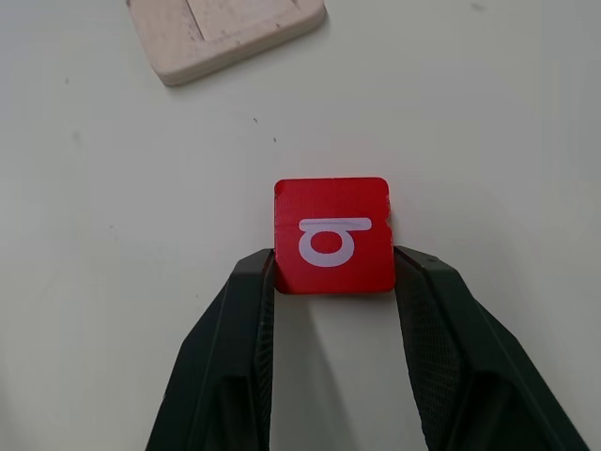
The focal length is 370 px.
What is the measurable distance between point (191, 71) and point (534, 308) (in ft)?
0.431

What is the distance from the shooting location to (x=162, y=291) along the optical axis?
0.368 ft

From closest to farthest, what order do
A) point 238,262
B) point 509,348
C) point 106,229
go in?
point 509,348, point 238,262, point 106,229

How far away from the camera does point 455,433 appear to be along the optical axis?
0.210 feet

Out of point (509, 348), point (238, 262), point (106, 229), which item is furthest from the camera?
point (106, 229)

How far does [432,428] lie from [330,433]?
0.039 m

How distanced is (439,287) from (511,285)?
50mm

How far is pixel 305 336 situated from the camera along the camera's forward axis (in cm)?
10.8

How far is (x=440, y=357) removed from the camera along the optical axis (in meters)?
0.067

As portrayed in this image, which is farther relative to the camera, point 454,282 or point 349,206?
point 349,206

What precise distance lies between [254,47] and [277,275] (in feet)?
0.265

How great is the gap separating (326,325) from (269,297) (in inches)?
1.28

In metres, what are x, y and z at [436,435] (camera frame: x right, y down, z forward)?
(0.027, 0.040, 0.070)

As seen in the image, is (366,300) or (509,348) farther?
(366,300)

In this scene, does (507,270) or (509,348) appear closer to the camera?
(509,348)

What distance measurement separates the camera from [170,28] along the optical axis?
0.129 meters

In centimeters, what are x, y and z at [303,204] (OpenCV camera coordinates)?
(0.2, -0.6, 9.8)

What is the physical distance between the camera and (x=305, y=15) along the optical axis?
0.126 meters

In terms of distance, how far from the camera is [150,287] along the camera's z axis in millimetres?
113

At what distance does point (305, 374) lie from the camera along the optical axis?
0.105 meters

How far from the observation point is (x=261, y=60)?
128 mm

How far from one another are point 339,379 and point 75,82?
5.20 inches

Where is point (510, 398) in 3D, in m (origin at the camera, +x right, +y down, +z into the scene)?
(0.034, 0.027, 0.057)
